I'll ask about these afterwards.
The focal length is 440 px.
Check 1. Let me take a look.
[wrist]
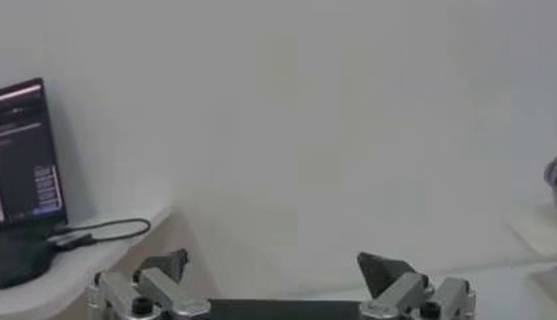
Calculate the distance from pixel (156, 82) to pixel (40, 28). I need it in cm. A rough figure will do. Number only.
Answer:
23
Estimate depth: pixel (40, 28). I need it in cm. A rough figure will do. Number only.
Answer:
73
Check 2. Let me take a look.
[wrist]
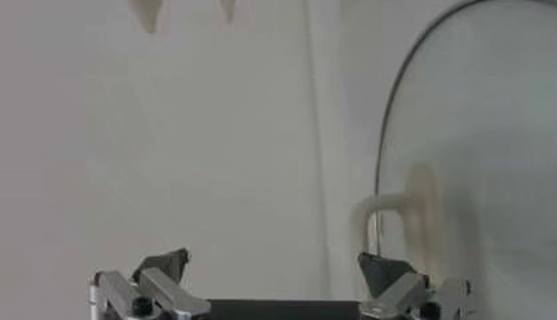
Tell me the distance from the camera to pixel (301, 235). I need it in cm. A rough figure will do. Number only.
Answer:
61
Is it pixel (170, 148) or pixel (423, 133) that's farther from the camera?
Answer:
pixel (170, 148)
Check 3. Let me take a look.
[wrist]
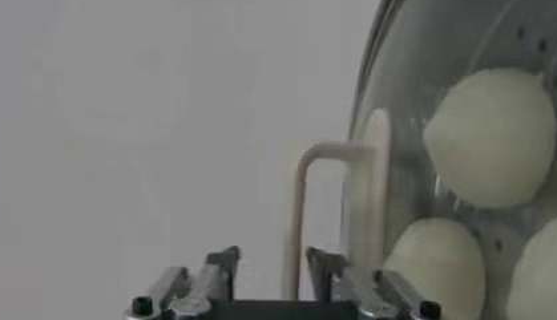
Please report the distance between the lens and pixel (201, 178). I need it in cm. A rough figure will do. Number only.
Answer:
54
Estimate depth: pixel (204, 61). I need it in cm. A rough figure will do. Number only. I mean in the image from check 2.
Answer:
61
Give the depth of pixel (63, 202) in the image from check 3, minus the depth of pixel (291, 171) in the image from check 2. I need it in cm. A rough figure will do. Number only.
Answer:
-8
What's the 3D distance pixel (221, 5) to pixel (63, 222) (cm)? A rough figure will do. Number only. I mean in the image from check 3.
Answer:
34
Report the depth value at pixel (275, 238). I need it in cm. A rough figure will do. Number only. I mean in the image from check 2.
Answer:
61
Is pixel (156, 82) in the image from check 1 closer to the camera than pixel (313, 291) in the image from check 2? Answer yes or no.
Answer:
No
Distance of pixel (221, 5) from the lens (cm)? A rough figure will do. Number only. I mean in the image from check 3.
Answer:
55
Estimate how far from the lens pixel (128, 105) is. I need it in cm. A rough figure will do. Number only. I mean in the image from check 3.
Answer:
55
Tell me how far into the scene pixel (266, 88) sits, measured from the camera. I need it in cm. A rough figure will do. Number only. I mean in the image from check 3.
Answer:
54
